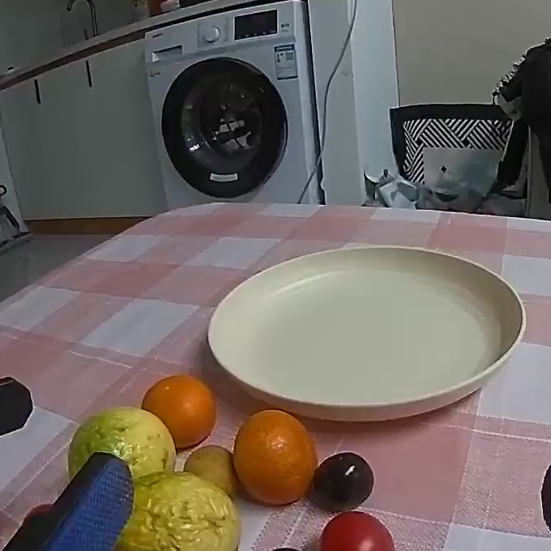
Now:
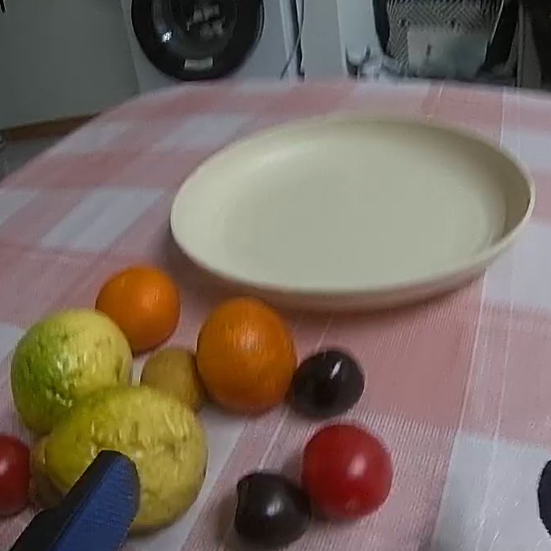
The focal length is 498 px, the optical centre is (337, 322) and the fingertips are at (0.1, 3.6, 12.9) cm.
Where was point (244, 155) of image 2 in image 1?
[272, 279]
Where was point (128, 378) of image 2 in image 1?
[172, 468]
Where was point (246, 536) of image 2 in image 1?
out of view
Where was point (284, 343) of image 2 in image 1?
[306, 447]
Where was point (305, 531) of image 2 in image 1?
out of view
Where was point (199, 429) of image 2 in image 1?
[235, 512]
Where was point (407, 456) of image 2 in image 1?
[407, 541]
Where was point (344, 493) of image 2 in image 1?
out of view
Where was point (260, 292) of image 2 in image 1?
[287, 405]
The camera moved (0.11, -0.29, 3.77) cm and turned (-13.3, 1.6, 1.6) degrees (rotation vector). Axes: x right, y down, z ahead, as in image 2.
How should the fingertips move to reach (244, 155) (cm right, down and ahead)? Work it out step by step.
Match in image 1: (272, 279)
Lens distortion: small
Corrected for the turn = (272, 279) rotated by (13.3, -1.6, -1.6) degrees = (251, 160)
Disparity in x = 251 - 244 = 7 px, too small to triangulate
Depth by eye ≈ 32.1 cm
Right of the camera ≈ -6.3 cm
Down from the camera ≈ -11.4 cm
From the fingertips = (right, down, depth) - fingertips = (-6.3, -11.4, 32.1) - (0.1, 3.6, 12.9) = (-6.4, -15.0, 19.2) cm
Between the fingers? no
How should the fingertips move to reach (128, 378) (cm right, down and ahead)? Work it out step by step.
Match in image 1: (172, 468)
Lens distortion: significant, but it mostly cancels in the depth
Corrected for the turn = (172, 468) rotated by (13.3, -1.6, -1.6) degrees = (166, 354)
Disparity in x = 166 - 128 = 38 px
Pixels from centre = 166 - 337 = -171 px
Depth = (focal length * move right - pixels from centre * move ahead) / disparity = (498 * 0.11 - (-171) * 3.77) / 38 = (54.78 - (-644.67)) / 38 = 699.45 / 38 = 18.4 cm
Right of the camera ≈ -8.3 cm
Down from the camera ≈ 2.2 cm
From the fingertips = (right, down, depth) - fingertips = (-8.3, 2.2, 18.4) - (0.1, 3.6, 12.9) = (-8.4, -1.4, 5.5) cm
Between the fingers? no
